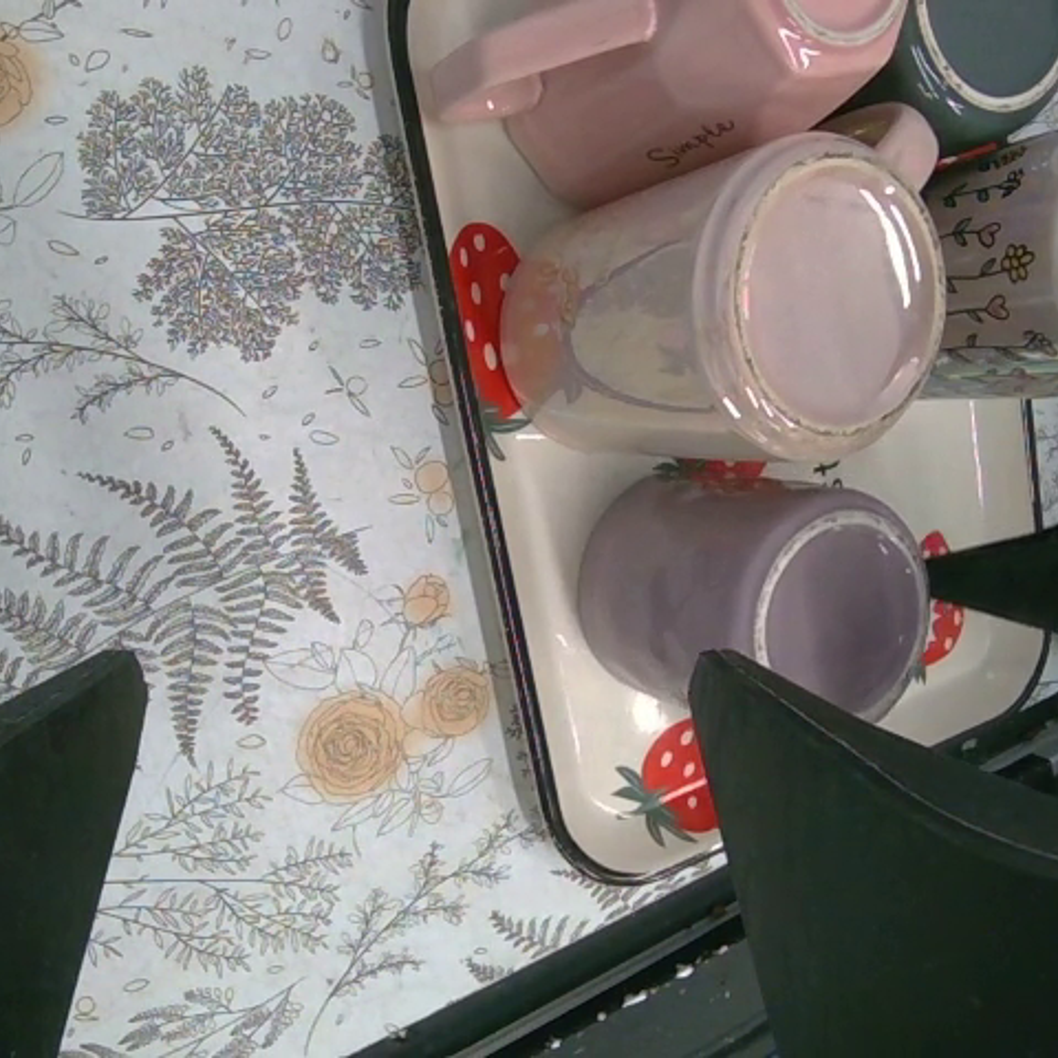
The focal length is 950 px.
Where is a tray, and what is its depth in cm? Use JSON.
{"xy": [948, 468], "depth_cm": 41.7}
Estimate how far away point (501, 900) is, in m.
0.36
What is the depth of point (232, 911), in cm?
32.6
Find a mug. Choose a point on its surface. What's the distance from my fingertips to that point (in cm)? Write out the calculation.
Where the fingertips would meet: pixel (422, 659), depth ≈ 14.9 cm
Mug: pixel (642, 87), depth ≈ 26.5 cm
Forward = object depth - fingertip depth = 26.5 - 14.9 = 11.6 cm
Right of the fingertips ≈ 6.0 cm
Down from the fingertips ≈ -14.6 cm
Distance = √(forward² + right² + down²) = √(11.6² + 6.0² + (-14.6)²) = 19.6 cm
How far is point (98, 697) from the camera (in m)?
0.13
